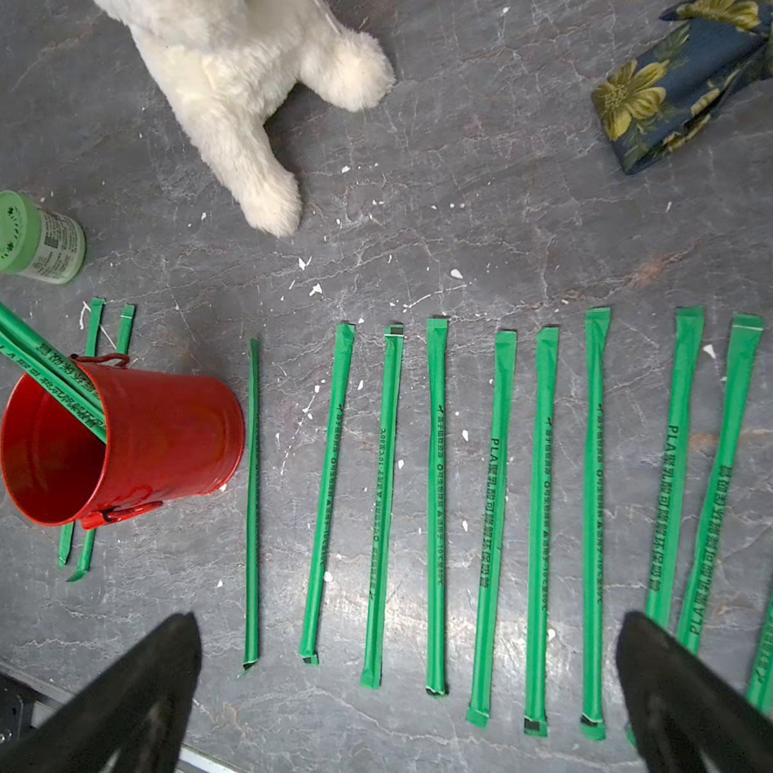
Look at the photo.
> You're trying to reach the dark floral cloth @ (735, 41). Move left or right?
Right
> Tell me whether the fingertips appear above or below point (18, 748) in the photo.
Above
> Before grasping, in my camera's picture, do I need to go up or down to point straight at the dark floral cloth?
Up
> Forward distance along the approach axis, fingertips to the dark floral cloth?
22.3 cm
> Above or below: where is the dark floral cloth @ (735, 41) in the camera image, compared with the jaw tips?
Above
